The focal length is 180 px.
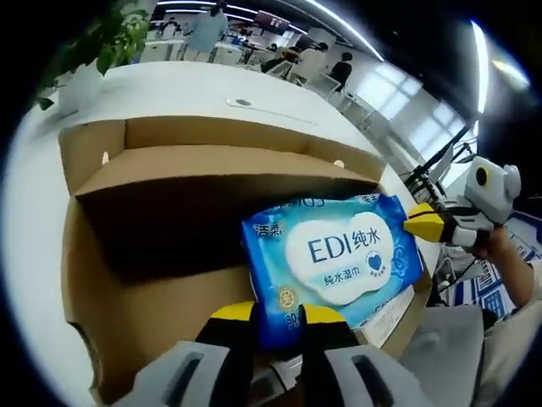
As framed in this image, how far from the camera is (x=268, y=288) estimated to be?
10.7 centimetres

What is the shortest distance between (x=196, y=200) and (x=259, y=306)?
0.251 feet

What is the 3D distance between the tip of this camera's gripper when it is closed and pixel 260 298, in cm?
2.1

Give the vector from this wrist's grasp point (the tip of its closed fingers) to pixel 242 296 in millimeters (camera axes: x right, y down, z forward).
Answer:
(-29, 14, 19)

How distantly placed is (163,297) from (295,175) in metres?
0.141

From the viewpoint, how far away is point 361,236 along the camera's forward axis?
14.6 cm

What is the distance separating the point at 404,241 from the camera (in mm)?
157

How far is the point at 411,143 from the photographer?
3.062 metres

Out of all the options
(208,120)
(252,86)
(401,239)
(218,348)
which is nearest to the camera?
(218,348)

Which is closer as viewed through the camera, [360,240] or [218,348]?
[218,348]

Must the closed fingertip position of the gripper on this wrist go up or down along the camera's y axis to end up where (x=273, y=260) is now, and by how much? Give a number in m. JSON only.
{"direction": "up", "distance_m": 0.025}

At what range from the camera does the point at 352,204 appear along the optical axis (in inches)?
6.15

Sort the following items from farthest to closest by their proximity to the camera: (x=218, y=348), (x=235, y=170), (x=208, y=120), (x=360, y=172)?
(x=360, y=172)
(x=208, y=120)
(x=235, y=170)
(x=218, y=348)

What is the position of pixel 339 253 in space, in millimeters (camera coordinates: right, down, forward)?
(47, 25, 133)

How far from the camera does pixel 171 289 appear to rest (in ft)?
0.390

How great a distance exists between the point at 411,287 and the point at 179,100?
51.9cm

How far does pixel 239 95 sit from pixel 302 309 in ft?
1.690

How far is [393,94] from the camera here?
2.956 metres

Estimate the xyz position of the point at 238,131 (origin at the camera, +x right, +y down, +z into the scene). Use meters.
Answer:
(-0.057, -0.126, 0.221)

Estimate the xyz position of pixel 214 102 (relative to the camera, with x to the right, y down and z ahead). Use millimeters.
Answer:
(-147, -271, 320)

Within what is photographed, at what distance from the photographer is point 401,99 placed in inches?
112.12

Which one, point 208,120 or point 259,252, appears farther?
point 208,120

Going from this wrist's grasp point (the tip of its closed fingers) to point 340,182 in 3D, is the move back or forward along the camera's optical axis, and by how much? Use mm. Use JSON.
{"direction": "forward", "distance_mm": 34}

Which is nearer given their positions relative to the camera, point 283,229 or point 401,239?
point 283,229

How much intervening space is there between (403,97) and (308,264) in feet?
16.725

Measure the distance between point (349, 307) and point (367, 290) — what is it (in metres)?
0.022

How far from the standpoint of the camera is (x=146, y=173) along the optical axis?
0.078 meters
